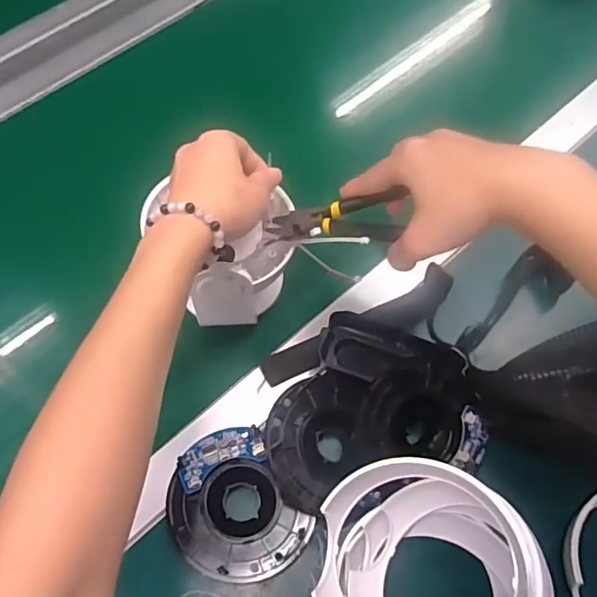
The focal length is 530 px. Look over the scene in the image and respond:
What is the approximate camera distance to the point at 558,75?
136.0 cm

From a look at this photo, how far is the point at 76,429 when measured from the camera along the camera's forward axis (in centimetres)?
22.3

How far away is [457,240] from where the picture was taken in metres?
0.299

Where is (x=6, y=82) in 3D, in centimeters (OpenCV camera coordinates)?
(-35.7, -25.9, 66.0)

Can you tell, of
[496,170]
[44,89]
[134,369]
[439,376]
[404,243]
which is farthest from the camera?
[44,89]

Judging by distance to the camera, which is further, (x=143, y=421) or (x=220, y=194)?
(x=220, y=194)

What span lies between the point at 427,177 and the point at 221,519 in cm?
25.8

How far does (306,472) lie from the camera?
36.2 cm

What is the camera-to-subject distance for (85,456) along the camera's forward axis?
0.705 ft

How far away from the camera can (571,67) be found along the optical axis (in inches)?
53.01

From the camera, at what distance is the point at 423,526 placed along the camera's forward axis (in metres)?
0.362

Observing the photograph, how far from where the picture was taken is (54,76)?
68.6cm

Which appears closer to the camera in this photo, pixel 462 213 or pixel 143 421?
pixel 143 421

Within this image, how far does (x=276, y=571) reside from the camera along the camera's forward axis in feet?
1.111

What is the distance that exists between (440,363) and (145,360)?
0.229 metres

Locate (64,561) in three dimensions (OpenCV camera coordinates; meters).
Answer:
(-0.093, 0.105, 0.193)

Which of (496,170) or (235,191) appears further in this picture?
(235,191)

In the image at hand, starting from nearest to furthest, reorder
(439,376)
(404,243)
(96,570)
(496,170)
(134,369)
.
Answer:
(96,570) → (134,369) → (496,170) → (404,243) → (439,376)

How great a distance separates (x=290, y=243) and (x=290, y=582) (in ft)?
0.800

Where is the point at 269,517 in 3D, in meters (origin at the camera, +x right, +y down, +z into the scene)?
(-0.021, 0.155, 0.352)

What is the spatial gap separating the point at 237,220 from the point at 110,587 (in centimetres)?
20.9

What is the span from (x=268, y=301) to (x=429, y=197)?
19.1cm

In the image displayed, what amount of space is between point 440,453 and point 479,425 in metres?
0.035
